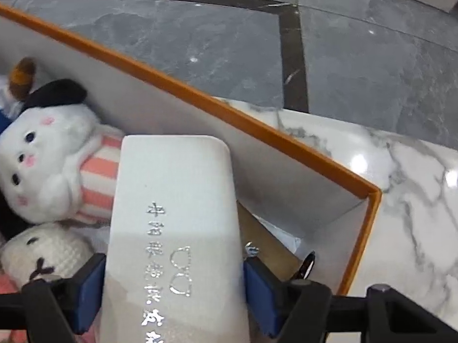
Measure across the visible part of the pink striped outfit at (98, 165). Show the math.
Physical span ≈ 6.1 cm
Endpoints: (91, 223), (104, 126)
Span in the image = sqrt((104 - 91)^2 + (223 - 126)^2) = 98 px
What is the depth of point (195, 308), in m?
0.118
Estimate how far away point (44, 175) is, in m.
0.204
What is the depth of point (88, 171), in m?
0.208
